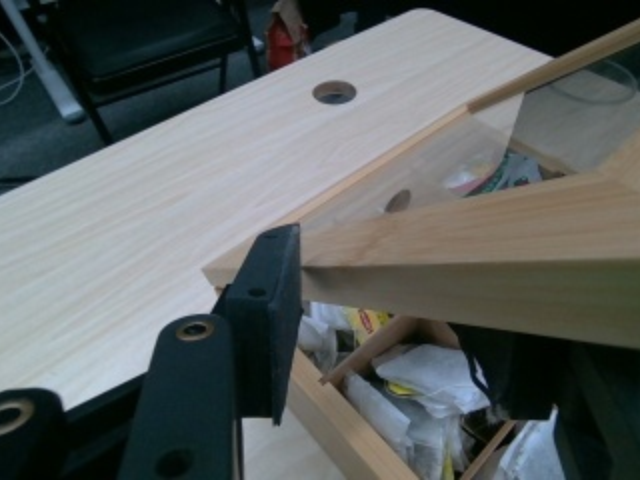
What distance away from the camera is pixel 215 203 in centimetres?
38.5

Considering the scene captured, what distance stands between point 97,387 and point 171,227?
136mm

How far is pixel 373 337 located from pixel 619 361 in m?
0.159

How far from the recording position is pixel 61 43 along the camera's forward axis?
0.955 m

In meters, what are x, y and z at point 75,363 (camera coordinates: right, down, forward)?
(-0.162, 0.081, 0.295)

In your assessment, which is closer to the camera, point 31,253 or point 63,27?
point 31,253

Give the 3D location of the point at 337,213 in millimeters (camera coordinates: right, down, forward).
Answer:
(11, -16, 264)

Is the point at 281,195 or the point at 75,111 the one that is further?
the point at 75,111

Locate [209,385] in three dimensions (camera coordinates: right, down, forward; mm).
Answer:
(-15, 20, 61)

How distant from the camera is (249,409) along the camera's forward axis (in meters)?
0.079

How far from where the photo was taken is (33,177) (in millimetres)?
1372

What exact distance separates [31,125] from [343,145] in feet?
5.072

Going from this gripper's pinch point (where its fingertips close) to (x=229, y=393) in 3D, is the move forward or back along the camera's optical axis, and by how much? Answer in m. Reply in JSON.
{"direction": "back", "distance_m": 0.053}

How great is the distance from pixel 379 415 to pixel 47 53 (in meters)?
2.060

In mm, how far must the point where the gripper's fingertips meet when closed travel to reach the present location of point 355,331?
122

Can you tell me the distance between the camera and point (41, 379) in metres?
0.289

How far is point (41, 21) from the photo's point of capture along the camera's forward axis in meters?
0.928

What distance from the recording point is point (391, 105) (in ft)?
1.536

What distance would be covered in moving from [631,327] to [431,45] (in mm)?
576

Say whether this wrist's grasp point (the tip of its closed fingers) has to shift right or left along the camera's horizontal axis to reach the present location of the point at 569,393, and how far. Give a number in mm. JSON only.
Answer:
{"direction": "right", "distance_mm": 25}

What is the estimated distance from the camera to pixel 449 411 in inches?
7.36

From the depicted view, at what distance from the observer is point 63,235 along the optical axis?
1.213 ft

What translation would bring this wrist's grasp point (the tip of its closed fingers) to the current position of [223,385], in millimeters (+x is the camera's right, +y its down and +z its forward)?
(-29, 13, -52)

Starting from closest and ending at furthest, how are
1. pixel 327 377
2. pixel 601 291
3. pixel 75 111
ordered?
1. pixel 601 291
2. pixel 327 377
3. pixel 75 111

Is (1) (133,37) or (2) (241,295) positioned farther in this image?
(1) (133,37)

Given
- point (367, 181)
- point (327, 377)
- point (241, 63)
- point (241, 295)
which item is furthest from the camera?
point (241, 63)

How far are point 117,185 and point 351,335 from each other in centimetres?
28.7
